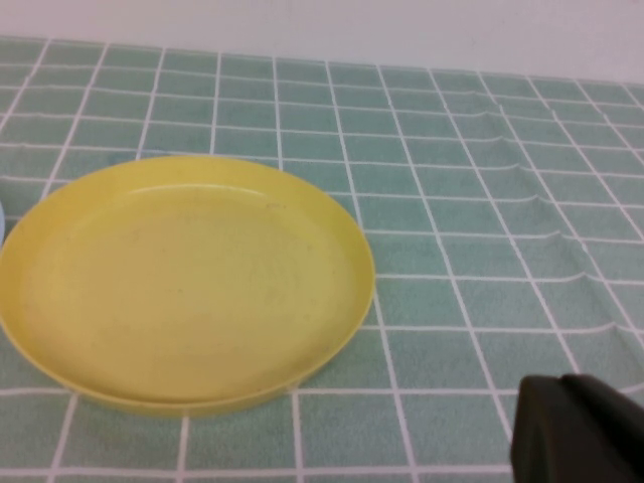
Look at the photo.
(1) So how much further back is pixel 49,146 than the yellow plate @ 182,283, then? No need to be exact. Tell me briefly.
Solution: Looks like 0.08 m.
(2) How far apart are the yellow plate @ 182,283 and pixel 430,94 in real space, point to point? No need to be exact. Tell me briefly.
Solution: Around 0.31 m, point to point.
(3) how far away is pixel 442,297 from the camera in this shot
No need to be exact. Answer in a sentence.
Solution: It's 0.34 m away.
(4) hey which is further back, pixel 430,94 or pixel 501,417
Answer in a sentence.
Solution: My answer is pixel 430,94.
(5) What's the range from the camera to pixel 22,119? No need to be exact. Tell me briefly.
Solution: Roughly 0.43 m from the viewpoint.
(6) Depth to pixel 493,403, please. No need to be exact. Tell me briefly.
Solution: Roughly 0.29 m from the viewpoint.
